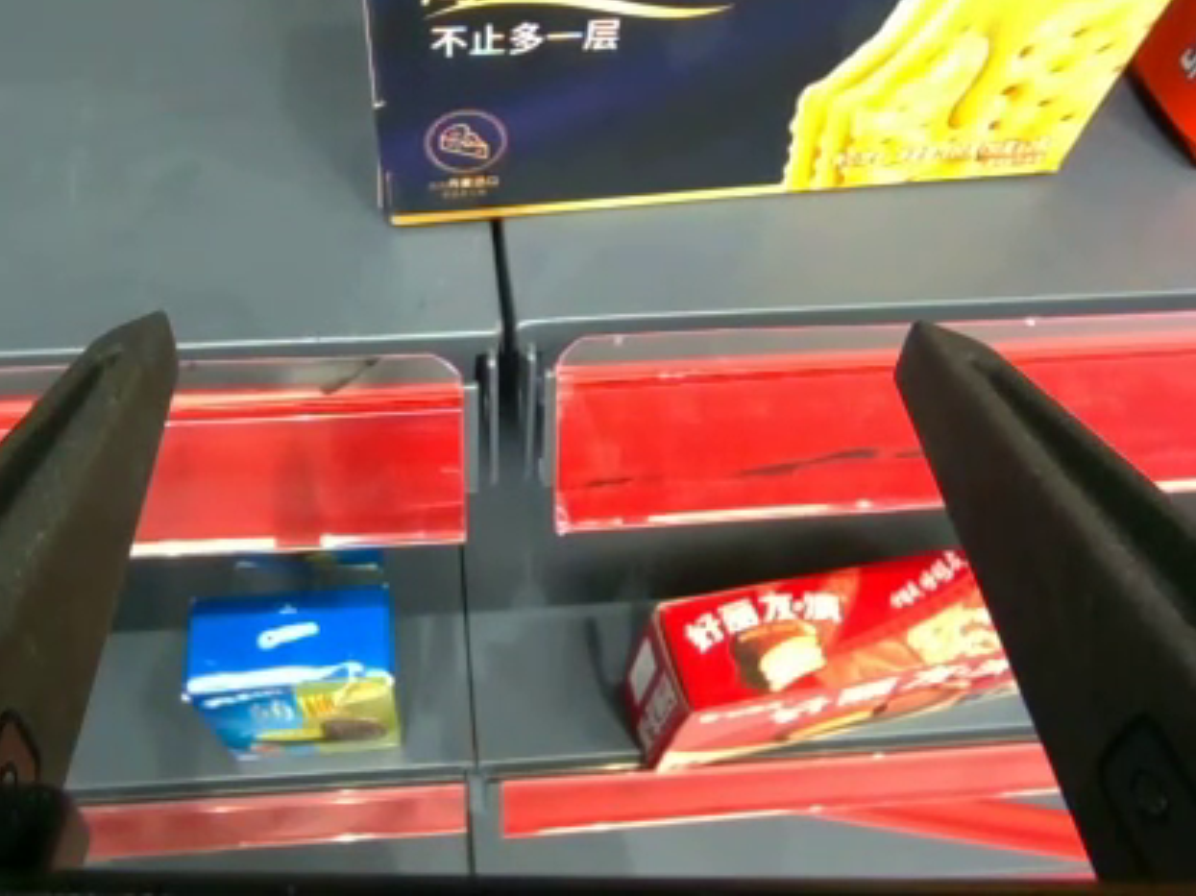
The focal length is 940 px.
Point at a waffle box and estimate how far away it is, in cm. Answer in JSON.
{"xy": [675, 30], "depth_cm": 17.6}
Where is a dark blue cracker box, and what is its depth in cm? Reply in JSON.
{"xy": [292, 681], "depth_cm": 43.2}
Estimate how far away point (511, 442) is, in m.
0.208
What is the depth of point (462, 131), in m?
0.190
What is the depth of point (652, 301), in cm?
19.6
